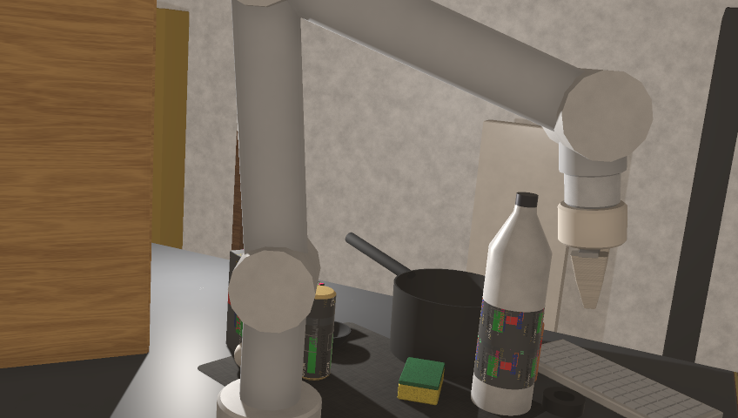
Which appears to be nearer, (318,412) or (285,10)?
(285,10)

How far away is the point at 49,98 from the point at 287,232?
401 millimetres

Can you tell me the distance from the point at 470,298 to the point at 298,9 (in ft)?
2.202

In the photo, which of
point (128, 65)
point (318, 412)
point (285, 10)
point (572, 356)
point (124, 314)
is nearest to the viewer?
point (285, 10)

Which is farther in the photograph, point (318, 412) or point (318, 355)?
point (318, 355)

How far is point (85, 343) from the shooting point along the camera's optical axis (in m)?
1.100

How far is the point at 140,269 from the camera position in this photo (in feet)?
3.646

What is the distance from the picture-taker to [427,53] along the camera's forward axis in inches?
32.95

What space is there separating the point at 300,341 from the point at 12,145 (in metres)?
0.475

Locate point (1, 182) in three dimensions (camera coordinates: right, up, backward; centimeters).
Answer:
(-50.1, 3.6, -100.2)

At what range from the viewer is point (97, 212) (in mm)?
1065

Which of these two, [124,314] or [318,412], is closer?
[318,412]

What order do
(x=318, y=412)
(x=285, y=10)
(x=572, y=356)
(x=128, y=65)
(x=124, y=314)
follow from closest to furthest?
1. (x=285, y=10)
2. (x=318, y=412)
3. (x=128, y=65)
4. (x=124, y=314)
5. (x=572, y=356)

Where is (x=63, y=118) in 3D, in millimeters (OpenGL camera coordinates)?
(-422, 125, -1018)

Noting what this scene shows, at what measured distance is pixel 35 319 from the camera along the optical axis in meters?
1.061

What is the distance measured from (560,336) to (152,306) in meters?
0.752

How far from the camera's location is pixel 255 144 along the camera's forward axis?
2.816 ft

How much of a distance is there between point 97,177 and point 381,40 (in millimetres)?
480

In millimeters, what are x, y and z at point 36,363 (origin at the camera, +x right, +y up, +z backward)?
(-486, -226, -1076)

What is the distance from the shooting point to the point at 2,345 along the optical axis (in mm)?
1049

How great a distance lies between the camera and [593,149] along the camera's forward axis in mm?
839

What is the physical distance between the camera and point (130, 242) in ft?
3.594

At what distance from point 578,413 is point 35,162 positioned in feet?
2.753
